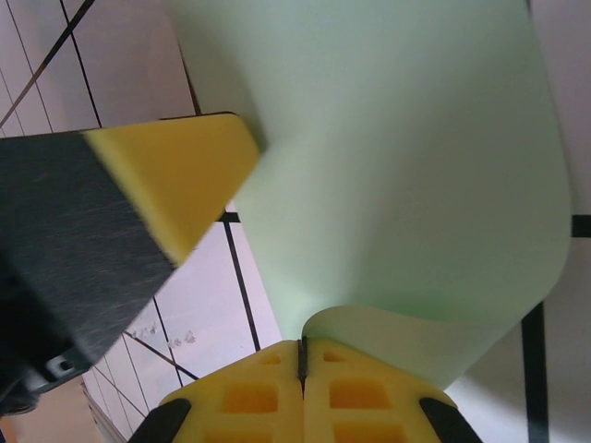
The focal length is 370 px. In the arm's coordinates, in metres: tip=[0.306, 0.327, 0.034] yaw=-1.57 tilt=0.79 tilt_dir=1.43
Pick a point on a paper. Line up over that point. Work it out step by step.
Paper: at (404, 193)
Spot straight below the gripper: (354, 323)
Offset right in the image ≈ 0.013 m
Offset up in the image ≈ 0.042 m
Image right, in the arm's axes = (cos(yaw), sin(yaw)) = (cos(-1.57), sin(-1.57)) = (0.001, -1.000)
Image up, in the arm's axes = (-sin(yaw), cos(yaw)) = (1.000, 0.001)
Move = offset right × image right + offset up × image up = 0.013 × (0.001, -1.000) + 0.042 × (1.000, 0.001) = (0.042, -0.013) m
Target = tip + move = (0.306, 0.327) + (0.042, -0.013) = (0.348, 0.314) m
Distance to move = √(0.042² + (-0.013)²) = 0.044 m
Lined up before moving (within 0.02 m)? 0.044 ≥ 0.02, so no
